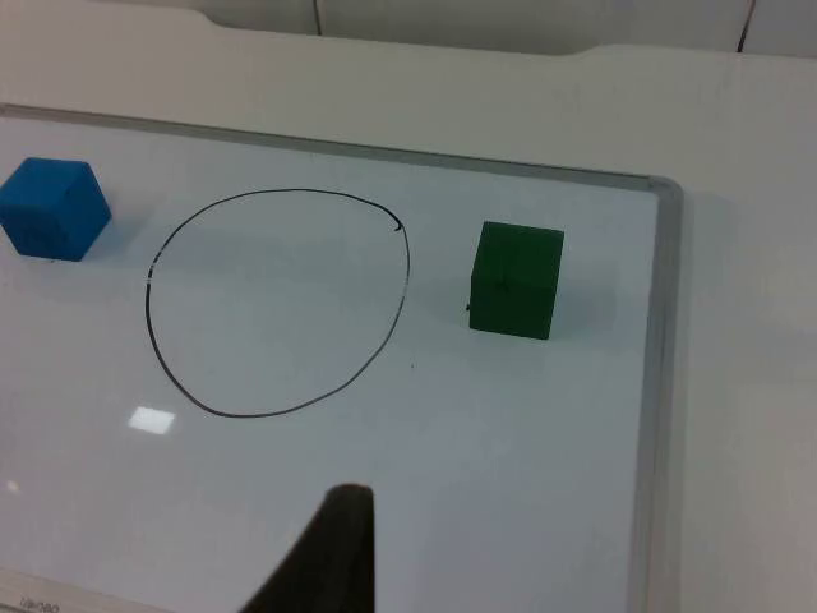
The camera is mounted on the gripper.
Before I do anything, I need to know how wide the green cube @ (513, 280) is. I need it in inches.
I'd say 1.9 inches.

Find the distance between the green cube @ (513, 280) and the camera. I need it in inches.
I'd say 17.5 inches.

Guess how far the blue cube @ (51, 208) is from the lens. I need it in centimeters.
50.9 centimeters, roughly.

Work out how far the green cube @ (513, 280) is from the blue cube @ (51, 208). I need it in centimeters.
Straight line: 30.3 centimeters.

